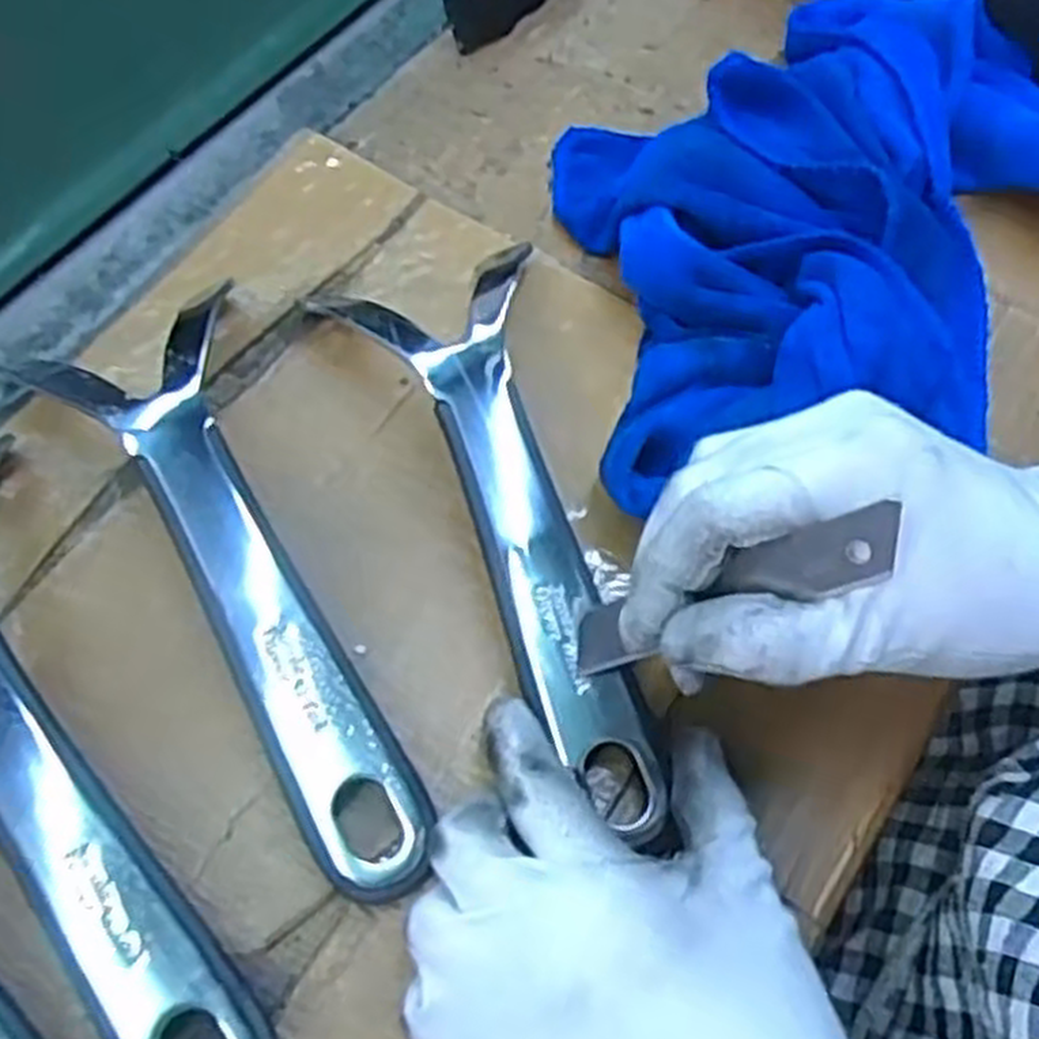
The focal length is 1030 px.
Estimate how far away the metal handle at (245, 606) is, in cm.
32.1
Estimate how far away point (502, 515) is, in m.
0.321
